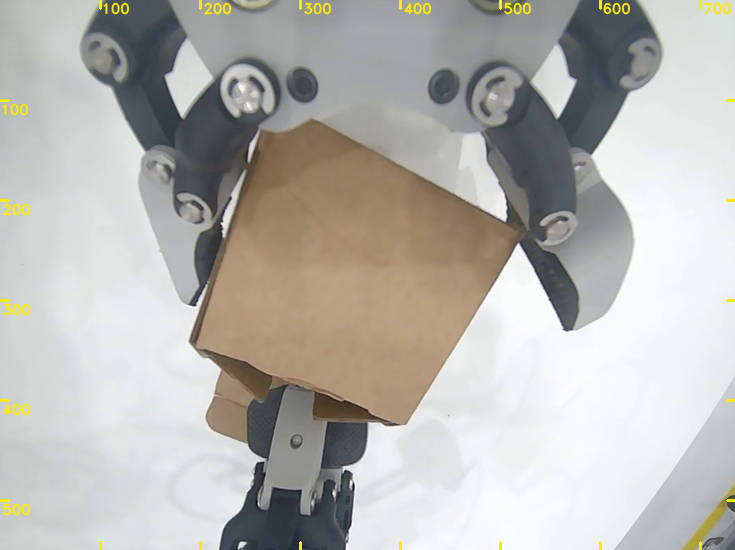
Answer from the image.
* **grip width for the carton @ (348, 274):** 3.2 inches
